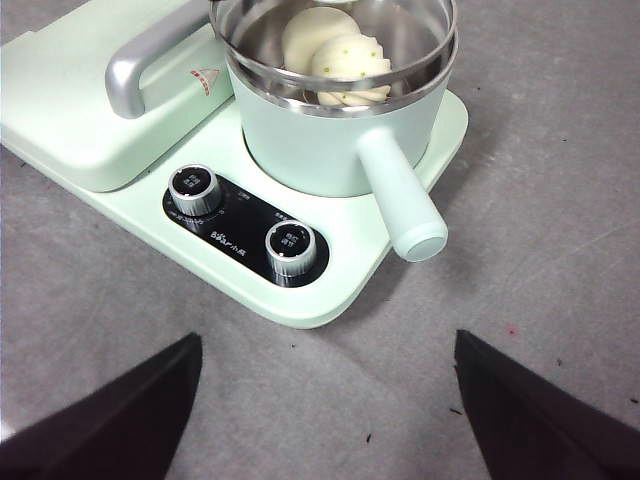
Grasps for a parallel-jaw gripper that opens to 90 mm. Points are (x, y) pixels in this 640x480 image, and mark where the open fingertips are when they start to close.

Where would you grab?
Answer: [[251, 256], [331, 250]]

